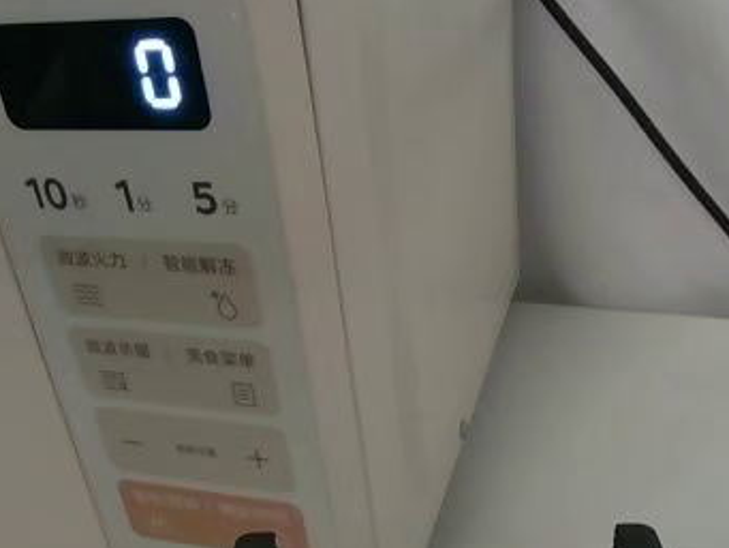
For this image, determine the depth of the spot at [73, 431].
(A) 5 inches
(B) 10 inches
B
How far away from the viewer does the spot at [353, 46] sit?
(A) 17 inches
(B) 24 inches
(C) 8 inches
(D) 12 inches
C
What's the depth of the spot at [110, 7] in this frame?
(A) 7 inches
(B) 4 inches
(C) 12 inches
A
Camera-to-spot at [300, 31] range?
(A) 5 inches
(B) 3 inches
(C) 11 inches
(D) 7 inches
D
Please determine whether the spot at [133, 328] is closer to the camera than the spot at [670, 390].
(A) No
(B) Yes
B
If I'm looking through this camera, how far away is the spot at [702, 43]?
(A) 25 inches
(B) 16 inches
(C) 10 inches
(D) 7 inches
B
